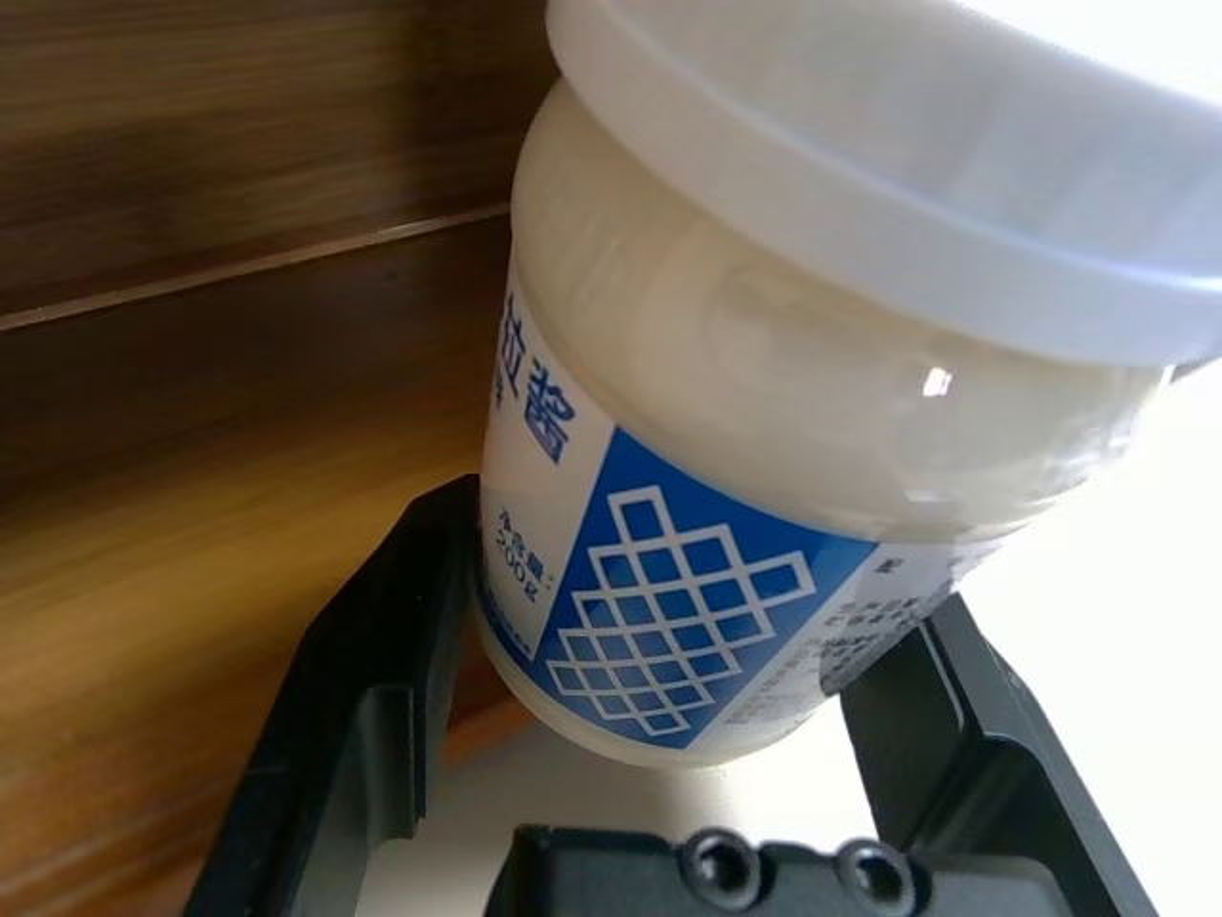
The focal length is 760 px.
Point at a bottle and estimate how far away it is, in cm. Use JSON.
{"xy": [854, 287], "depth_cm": 5.1}
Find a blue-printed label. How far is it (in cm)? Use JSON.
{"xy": [690, 619], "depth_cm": 6.7}
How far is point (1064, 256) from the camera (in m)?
0.048
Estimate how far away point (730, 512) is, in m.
0.058
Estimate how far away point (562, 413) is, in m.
0.061
